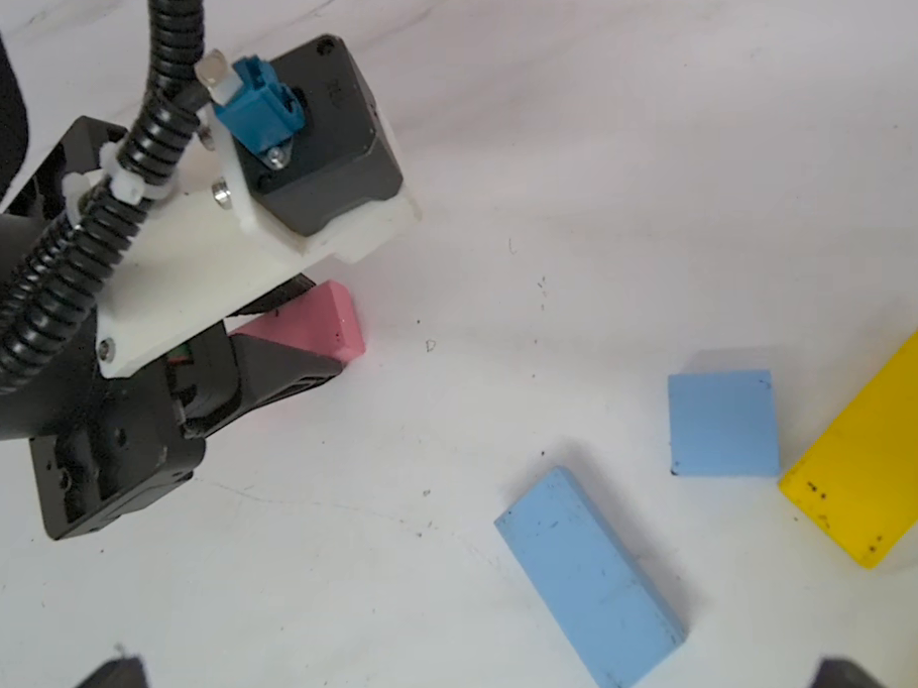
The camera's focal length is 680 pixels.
the light blue brick at pixel x=590, y=580 width, estimated	3.1 centimetres
measured depth of the light blue brick at pixel x=590, y=580	20.9 centimetres
the yellow brick at pixel x=899, y=442 observed depth	18.7 centimetres
distance the yellow brick at pixel x=899, y=442 to the light blue brick at pixel x=590, y=580	9.5 centimetres
